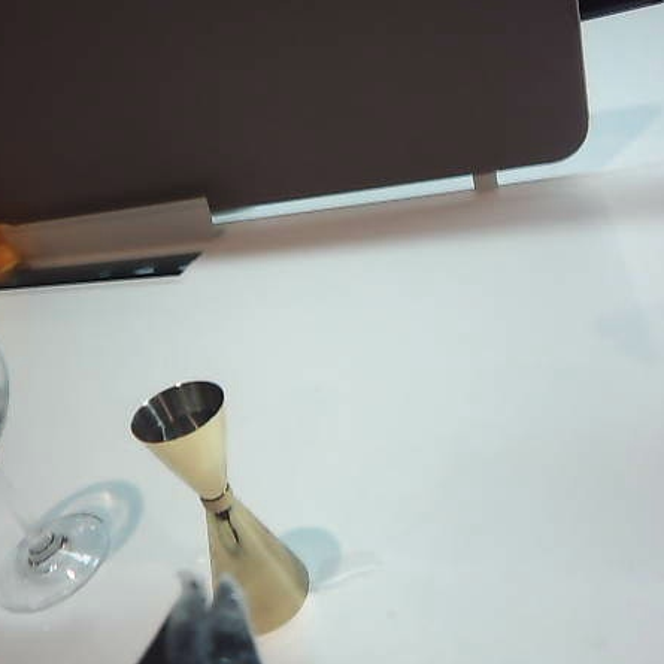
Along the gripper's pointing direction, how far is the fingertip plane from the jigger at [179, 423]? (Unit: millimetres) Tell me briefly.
About 181 millimetres along the axis.
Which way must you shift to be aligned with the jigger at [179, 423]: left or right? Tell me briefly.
The jigger at [179, 423]? left.
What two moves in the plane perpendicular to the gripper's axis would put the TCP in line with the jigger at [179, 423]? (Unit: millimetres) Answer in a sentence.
It's 39 millimetres left and 118 millimetres down.
